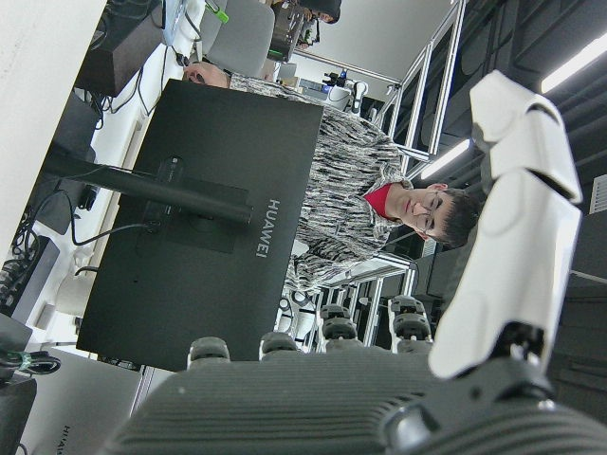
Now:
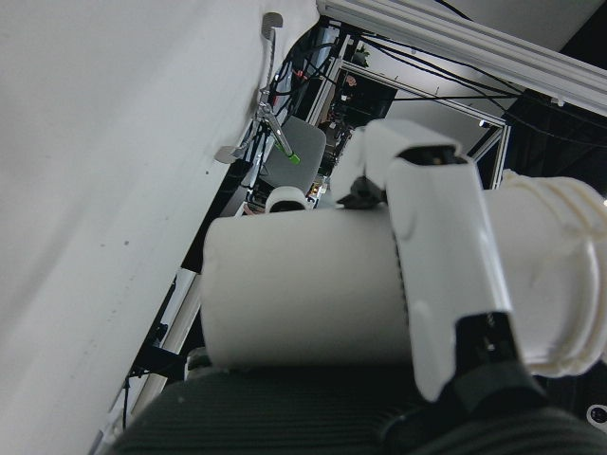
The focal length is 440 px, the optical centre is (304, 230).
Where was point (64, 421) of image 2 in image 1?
out of view
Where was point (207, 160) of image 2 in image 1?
out of view
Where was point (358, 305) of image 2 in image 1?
out of view
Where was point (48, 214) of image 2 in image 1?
out of view
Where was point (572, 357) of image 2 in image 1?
out of view
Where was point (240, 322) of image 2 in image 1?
out of view
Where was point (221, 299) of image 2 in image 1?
out of view
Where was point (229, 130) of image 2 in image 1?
out of view
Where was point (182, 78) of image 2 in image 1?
out of view
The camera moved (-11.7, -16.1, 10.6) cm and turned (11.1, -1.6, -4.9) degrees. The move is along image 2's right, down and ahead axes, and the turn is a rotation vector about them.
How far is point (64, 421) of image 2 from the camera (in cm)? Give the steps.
In image 1: out of view, so can't triangulate
Depth by eye ≈ 33.6 cm
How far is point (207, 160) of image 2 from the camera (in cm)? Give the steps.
In image 1: out of view, so can't triangulate
Depth by eye ≈ 45.8 cm
